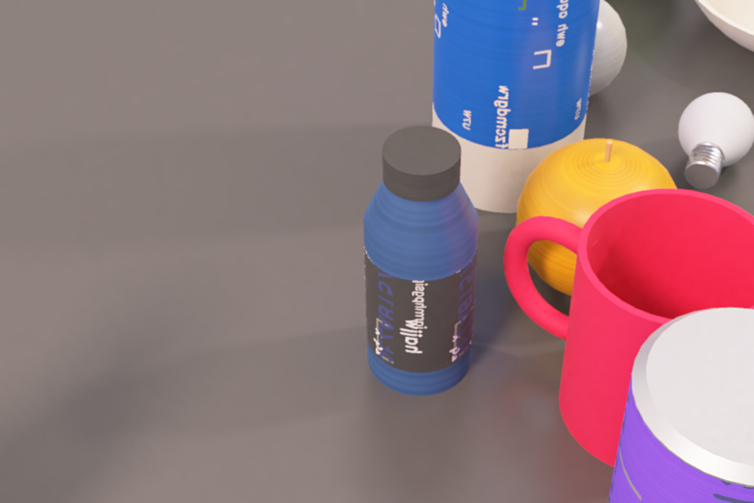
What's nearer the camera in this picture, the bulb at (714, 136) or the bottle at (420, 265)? bottle
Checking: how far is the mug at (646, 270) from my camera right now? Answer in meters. 0.527
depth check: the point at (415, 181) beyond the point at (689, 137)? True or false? false
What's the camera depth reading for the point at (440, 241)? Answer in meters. 0.481
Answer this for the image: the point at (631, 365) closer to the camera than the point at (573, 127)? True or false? true
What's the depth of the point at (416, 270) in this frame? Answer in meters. 0.487
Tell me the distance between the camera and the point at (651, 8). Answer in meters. 0.756
